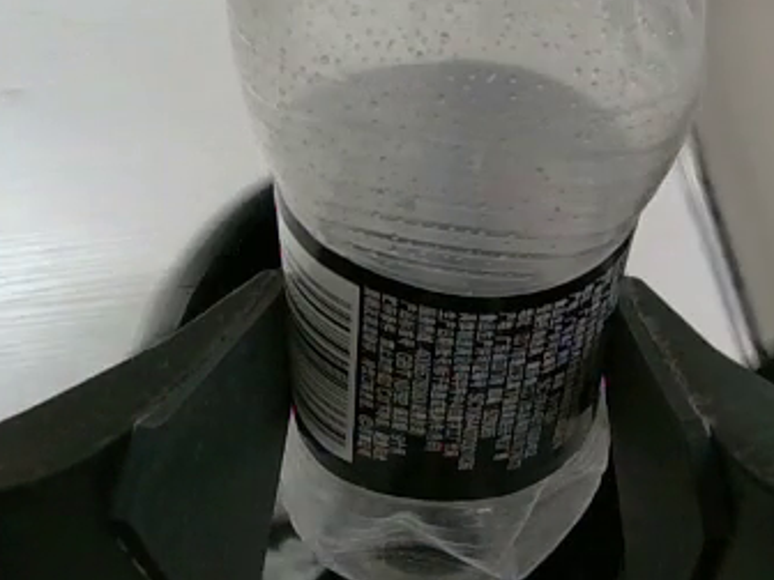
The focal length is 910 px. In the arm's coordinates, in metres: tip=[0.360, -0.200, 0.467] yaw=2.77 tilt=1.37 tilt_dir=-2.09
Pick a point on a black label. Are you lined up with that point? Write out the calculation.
Black label: pixel (431, 392)
Where the gripper would land, going straight down: (449, 294)
Error right in the picture ≈ -0.012 m
Error up in the picture ≈ -0.021 m
Picture right, in the arm's axes = (cos(yaw), sin(yaw)) = (cos(2.77), sin(2.77)) = (-0.932, 0.363)
Picture up, in the arm's axes = (-sin(yaw), cos(yaw)) = (-0.363, -0.932)
Move = error right · picture right + error up · picture up = -0.012 · (-0.932, 0.363) + (-0.021) · (-0.363, -0.932) = (0.019, 0.015) m
Goal = tip + move = (0.360, -0.200) + (0.019, 0.015) = (0.379, -0.185) m
Length of the move = √(0.019² + 0.015²) = 0.024 m
Lined up (within 0.02 m)? 0.024 ≥ 0.02, so no
